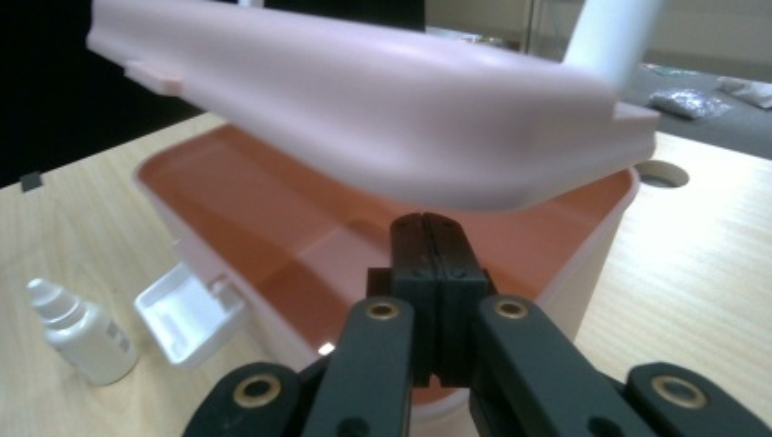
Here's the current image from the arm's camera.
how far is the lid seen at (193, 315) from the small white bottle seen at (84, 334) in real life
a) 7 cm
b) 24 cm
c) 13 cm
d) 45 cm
c
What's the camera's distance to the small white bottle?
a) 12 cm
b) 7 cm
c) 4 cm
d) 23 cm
d
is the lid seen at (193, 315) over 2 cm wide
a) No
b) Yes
b
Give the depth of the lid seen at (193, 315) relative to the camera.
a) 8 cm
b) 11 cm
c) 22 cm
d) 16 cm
d
